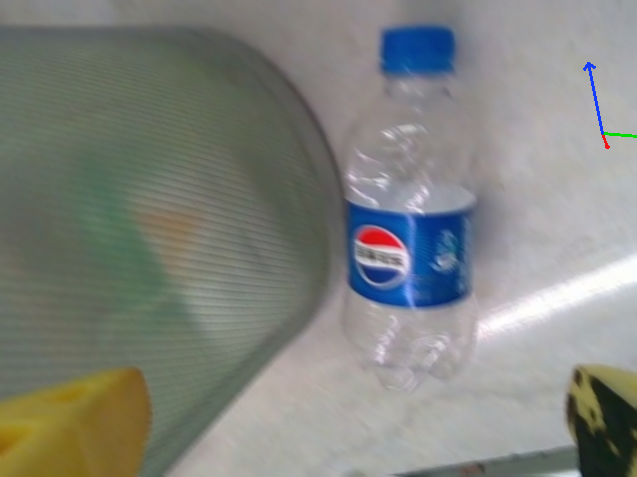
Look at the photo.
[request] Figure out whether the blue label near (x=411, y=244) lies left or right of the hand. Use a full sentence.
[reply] With respect to the fingers, the blue label near (x=411, y=244) is located on the right.
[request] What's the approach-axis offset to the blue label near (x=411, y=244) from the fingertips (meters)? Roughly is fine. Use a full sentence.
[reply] Ignoring sideways offset, the blue label near (x=411, y=244) is ahead of the fingertips along the gripper's axis by 0.10m.
